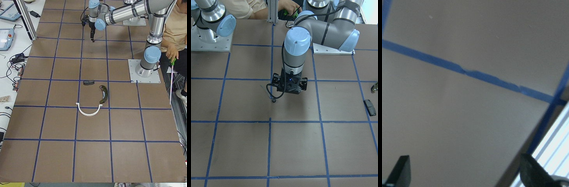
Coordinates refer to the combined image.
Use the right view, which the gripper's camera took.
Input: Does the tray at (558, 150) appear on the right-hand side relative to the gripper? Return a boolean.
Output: true
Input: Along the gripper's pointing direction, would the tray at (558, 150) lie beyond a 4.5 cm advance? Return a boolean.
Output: true
